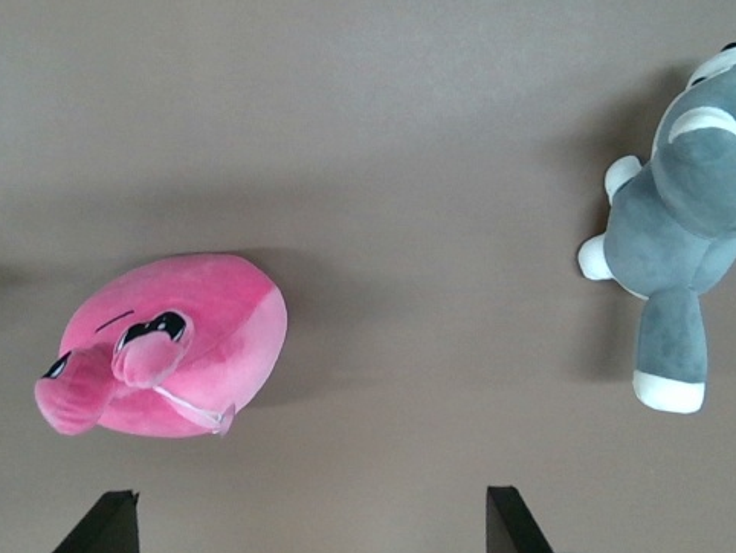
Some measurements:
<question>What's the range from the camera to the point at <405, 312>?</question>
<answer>0.563 metres.</answer>
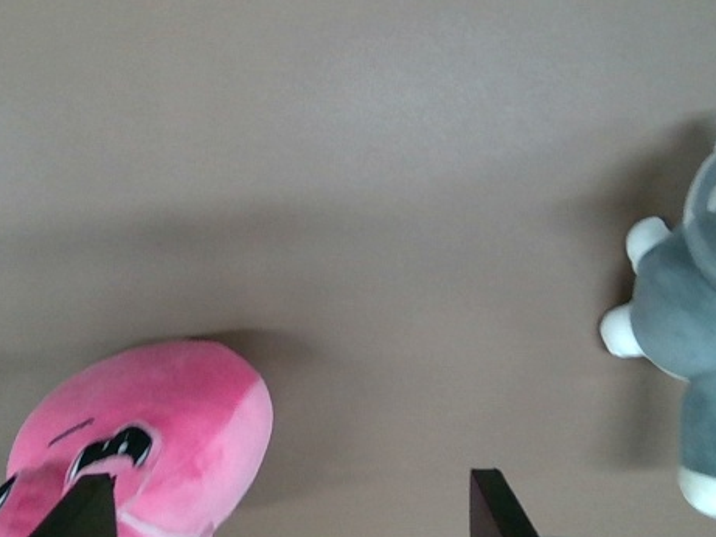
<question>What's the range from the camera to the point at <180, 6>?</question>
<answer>0.444 metres.</answer>
